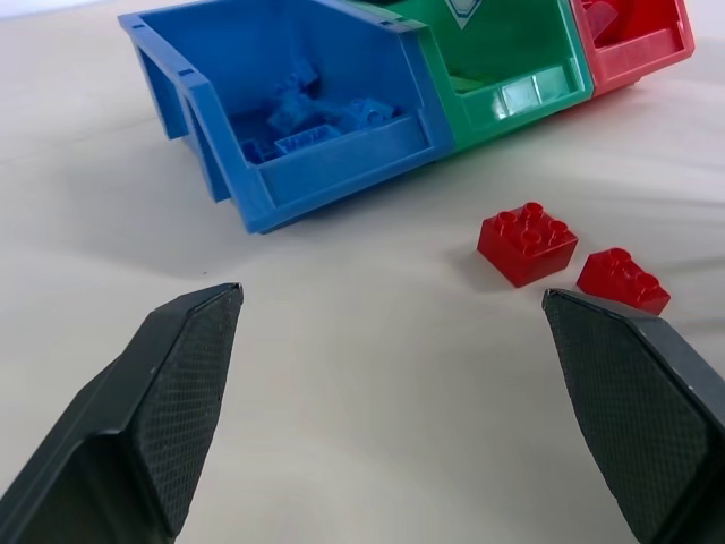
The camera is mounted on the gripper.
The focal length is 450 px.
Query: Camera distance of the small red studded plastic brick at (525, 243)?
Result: 212mm
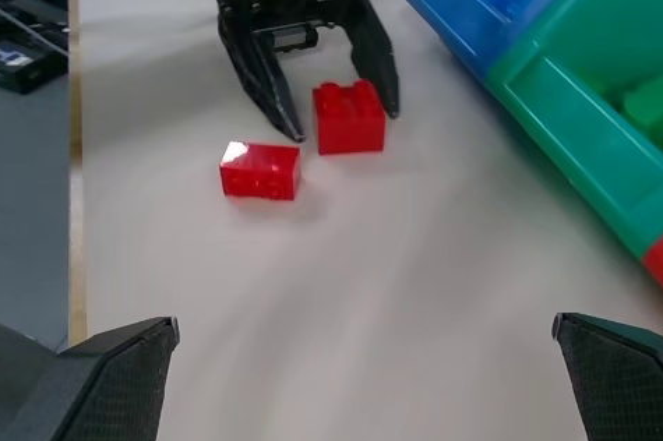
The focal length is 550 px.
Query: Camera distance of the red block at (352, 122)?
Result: 256mm
